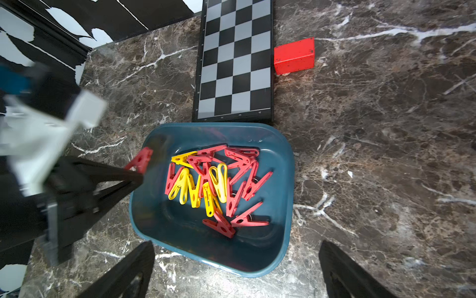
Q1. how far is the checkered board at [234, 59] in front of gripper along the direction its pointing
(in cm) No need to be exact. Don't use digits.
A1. twenty-six centimetres

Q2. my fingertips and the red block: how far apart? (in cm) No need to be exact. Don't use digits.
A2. twenty-six centimetres

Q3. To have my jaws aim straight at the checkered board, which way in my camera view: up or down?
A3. up

